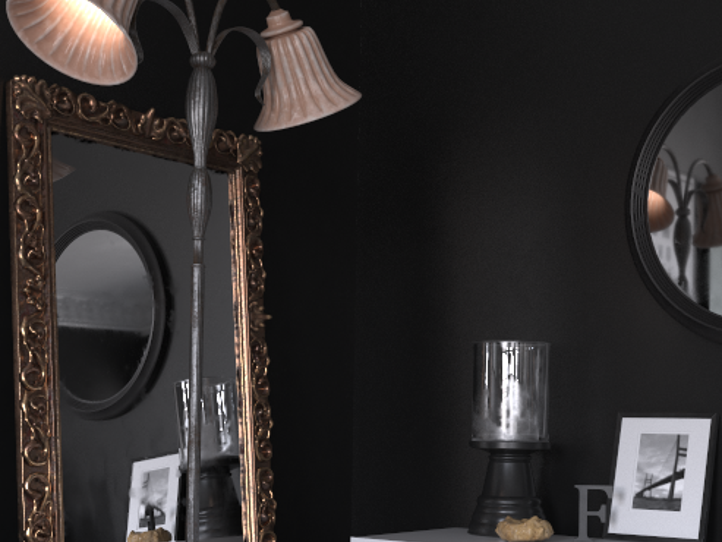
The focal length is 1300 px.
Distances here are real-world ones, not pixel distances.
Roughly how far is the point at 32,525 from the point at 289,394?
1.26m

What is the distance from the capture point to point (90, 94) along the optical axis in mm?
3915

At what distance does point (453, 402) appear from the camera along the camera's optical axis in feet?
15.0

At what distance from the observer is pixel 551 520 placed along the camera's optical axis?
4260 millimetres

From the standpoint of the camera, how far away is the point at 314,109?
3.59 metres

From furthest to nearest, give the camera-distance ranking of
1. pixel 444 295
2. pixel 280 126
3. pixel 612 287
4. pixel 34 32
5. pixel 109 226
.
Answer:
pixel 444 295
pixel 612 287
pixel 109 226
pixel 280 126
pixel 34 32

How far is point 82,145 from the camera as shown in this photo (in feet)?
12.7

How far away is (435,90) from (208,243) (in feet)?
3.55

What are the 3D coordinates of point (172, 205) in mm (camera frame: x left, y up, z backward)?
(590, 200, -4129)

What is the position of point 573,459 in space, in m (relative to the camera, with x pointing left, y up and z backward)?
(-0.70, -0.62, -4.23)

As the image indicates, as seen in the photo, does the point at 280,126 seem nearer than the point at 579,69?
Yes

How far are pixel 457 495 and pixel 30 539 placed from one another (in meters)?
1.60

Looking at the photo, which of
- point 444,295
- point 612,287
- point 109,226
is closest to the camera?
point 109,226

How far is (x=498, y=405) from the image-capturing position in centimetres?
409

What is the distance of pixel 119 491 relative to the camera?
3.79 metres

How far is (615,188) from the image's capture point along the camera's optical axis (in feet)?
13.9

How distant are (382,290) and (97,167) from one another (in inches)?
51.0

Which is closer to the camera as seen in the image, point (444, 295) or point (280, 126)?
point (280, 126)

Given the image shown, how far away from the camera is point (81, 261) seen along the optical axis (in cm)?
381

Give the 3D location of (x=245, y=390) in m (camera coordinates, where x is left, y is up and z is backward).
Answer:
(0.38, -0.39, -4.24)

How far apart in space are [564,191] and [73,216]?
1.61 m

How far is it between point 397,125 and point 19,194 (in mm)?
1627

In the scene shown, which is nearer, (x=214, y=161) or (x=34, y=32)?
(x=34, y=32)
